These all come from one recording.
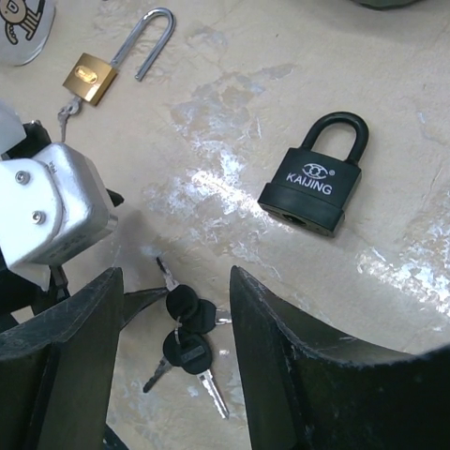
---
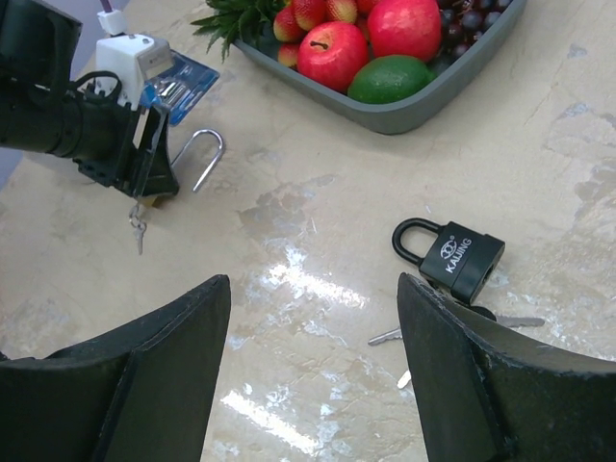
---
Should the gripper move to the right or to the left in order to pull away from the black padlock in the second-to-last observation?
Left
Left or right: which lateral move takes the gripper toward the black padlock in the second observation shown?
Right
